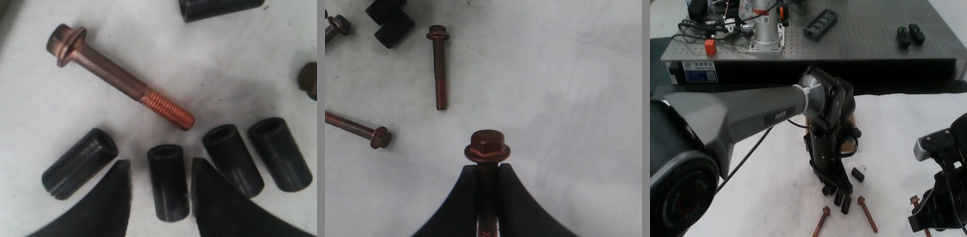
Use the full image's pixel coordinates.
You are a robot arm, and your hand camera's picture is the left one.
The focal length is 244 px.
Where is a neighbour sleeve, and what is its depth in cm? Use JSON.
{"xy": [233, 160], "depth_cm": 11.5}
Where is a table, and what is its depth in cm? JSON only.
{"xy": [238, 74], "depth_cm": 12.1}
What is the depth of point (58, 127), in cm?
12.1
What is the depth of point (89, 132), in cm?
11.8
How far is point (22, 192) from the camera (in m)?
0.13
